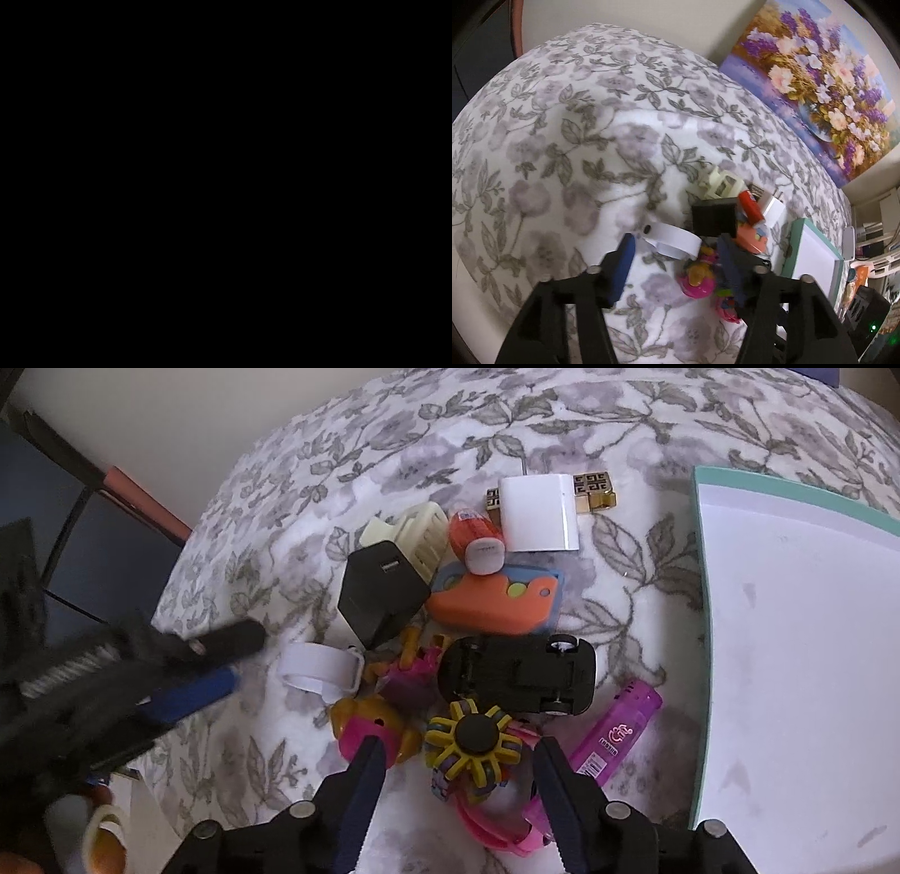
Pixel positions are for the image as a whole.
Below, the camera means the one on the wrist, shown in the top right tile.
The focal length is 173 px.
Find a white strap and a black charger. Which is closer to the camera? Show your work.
White strap: pixel (676, 240), depth ≈ 15.6 cm
Black charger: pixel (713, 218), depth ≈ 18.3 cm
Compare the depths: 15.6 < 18.3
Closer to the camera: white strap
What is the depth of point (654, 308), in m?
0.166
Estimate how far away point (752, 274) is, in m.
0.073
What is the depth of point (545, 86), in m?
0.205
